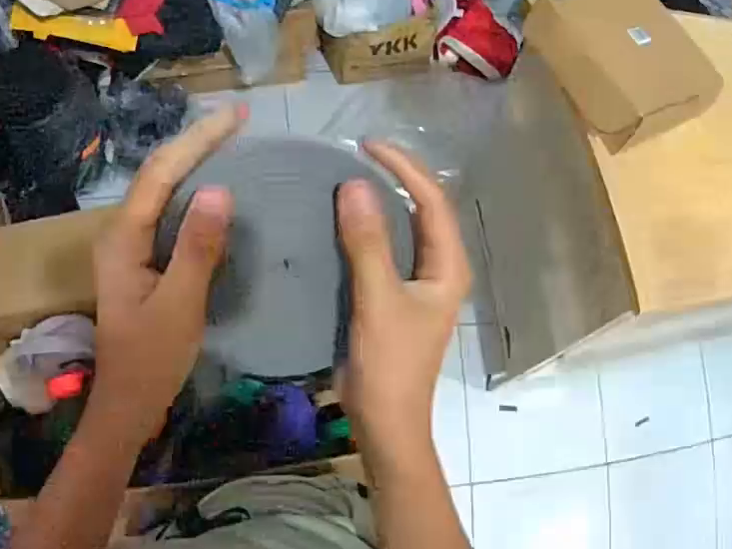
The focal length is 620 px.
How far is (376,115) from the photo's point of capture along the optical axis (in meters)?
1.80

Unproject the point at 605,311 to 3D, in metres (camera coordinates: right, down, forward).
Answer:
(0.423, 0.063, 1.017)

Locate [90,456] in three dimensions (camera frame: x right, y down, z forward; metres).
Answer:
(-0.135, 0.093, 0.278)

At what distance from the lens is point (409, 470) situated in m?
0.33

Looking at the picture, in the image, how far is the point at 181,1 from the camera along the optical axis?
1.45m

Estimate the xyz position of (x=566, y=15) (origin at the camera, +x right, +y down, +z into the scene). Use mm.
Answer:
(368, -428, 958)

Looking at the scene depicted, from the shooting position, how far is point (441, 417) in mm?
1603

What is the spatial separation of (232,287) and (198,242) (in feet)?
0.15

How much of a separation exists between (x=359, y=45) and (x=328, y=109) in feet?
0.72

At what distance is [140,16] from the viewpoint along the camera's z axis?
1.35m

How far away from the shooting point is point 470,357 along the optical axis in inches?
64.61

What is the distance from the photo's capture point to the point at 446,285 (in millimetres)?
312

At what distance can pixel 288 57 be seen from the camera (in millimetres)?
1769

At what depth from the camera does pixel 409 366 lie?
0.997ft
